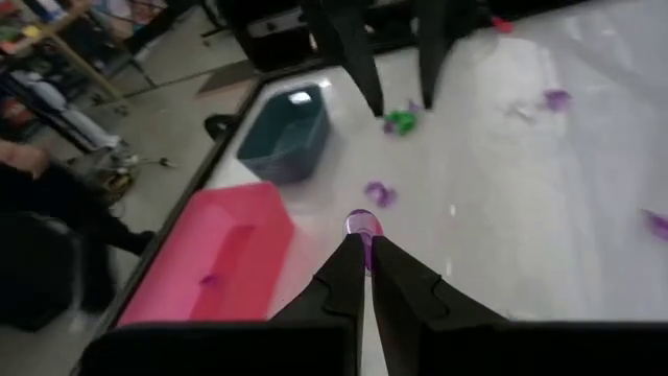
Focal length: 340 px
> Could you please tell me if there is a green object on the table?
Yes, there is.
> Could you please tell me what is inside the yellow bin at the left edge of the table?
The bin is actually pink; a small purple item is inside.
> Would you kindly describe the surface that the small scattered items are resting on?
They are resting on a white tabletop.
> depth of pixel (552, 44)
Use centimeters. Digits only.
43.8
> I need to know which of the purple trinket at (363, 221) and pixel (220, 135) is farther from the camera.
pixel (220, 135)
